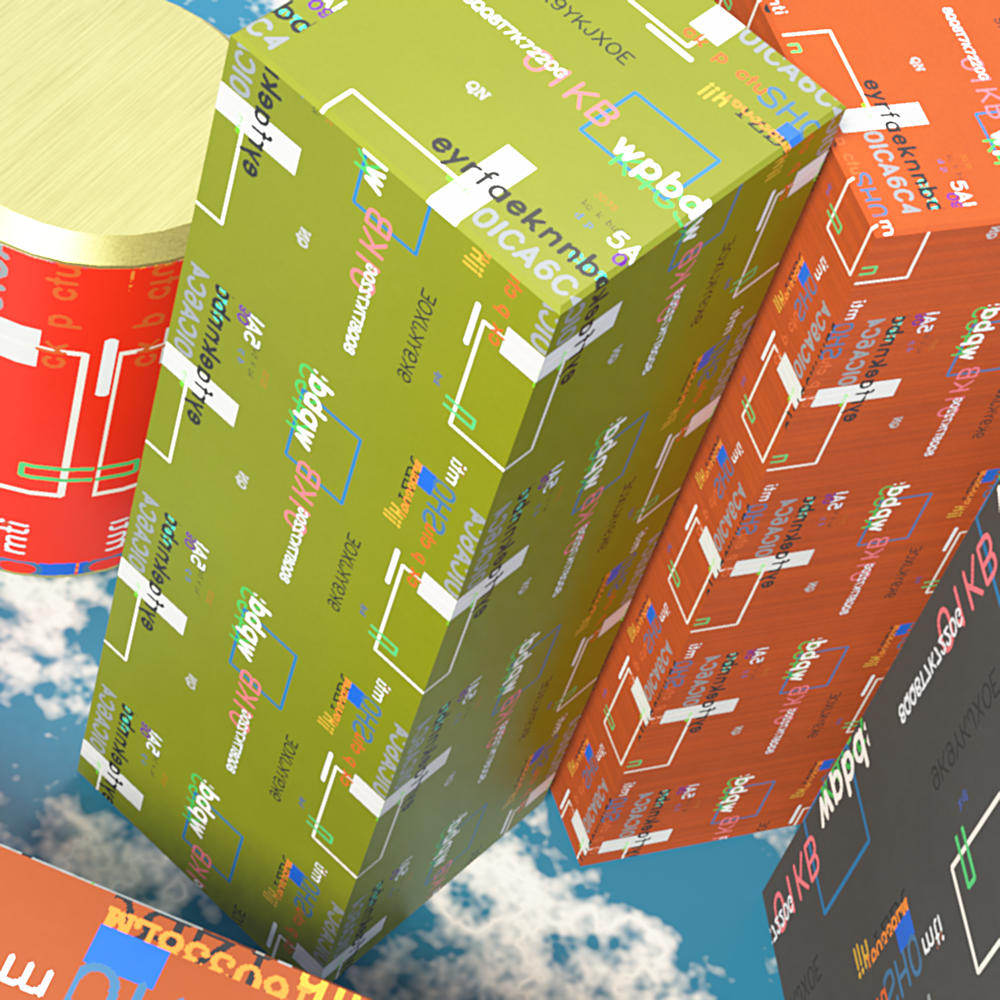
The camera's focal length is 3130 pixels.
(1) What's the distance from my viewpoint to the box at (426,428)?
A) 0.79 m
B) 0.49 m
Solution: B
(2) Find the distance between the surface at (506,763) and the camera.
A) 0.61 m
B) 0.31 m
C) 0.16 m
Solution: A
(3) Could you tell me how far apart the box at (426,428) and the surface at (766,827) really are?
A) 0.38 m
B) 0.71 m
C) 1.32 m
D) 0.20 m
Solution: D
